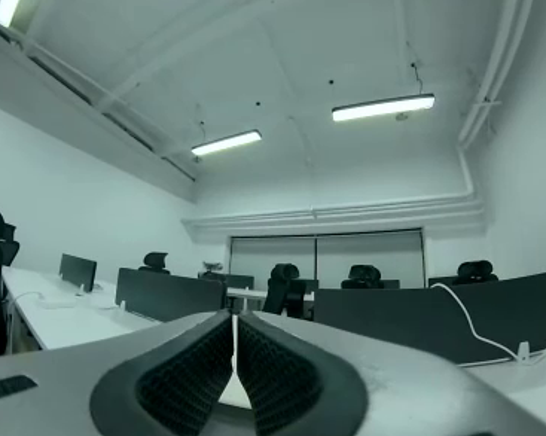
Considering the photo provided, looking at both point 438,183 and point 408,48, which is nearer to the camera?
point 408,48

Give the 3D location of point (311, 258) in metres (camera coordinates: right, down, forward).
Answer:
(0.675, 0.696, 3.949)

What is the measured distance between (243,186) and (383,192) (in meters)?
2.52

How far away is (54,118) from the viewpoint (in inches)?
80.37

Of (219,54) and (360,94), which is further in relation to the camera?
(360,94)

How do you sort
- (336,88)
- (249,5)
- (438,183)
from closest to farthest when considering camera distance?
(249,5), (336,88), (438,183)

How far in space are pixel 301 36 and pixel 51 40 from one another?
3229 millimetres

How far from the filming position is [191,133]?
12.029 ft

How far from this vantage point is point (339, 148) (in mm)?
3883

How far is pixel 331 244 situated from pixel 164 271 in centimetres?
275.6

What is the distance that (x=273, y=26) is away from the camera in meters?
1.90

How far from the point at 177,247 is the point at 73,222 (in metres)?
2.01

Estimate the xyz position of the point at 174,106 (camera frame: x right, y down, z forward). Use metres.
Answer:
(-1.492, -1.742, 3.008)

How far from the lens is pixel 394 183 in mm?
3458

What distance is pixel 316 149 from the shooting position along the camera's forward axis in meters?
3.99

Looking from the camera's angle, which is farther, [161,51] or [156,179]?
[156,179]

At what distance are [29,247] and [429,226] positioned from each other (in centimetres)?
550.1

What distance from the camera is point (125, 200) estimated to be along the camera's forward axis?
10.297 feet

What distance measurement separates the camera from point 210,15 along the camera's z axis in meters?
1.73

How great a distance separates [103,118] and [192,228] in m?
2.75

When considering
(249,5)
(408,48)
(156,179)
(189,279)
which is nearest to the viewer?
(189,279)

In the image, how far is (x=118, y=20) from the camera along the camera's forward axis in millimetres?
1552

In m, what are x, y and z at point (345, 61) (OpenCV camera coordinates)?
(0.946, -1.834, 2.336)
